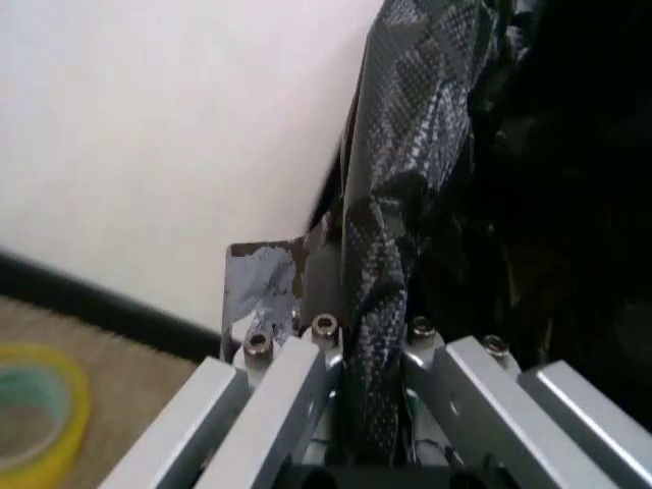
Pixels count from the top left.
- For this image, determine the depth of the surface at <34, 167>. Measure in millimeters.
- about 350 millimeters
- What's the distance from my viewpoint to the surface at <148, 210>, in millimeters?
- about 392 millimeters
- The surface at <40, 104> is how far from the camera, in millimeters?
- about 328 millimeters
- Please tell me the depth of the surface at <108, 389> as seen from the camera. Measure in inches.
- about 15.7 inches
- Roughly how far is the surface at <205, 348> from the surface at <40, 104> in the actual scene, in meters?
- about 0.291 meters
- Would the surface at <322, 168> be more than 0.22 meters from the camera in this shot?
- yes
